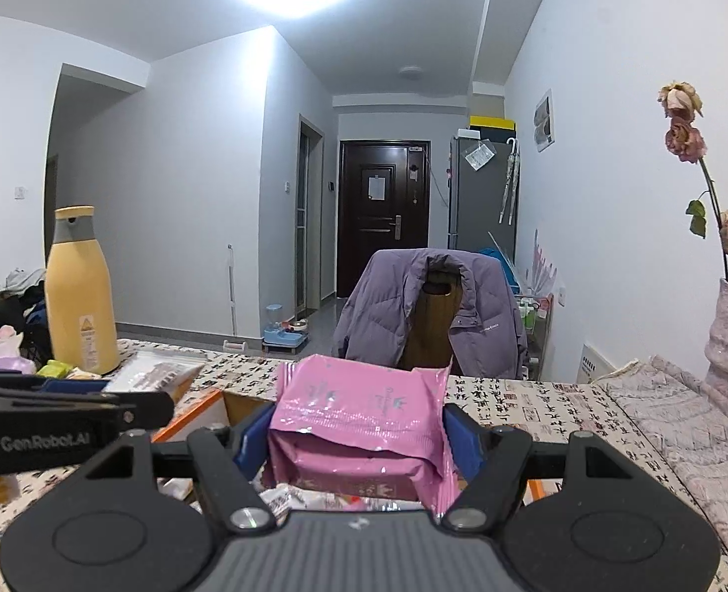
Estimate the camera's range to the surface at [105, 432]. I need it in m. 0.101 meters.
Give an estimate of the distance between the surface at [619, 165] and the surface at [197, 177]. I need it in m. 2.847 meters.
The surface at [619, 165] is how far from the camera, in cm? 105.1 centimeters.
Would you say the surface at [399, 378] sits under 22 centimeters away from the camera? Yes.
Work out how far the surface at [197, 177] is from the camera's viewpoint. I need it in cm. 269.7 centimeters.
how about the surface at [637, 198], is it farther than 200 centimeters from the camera No.
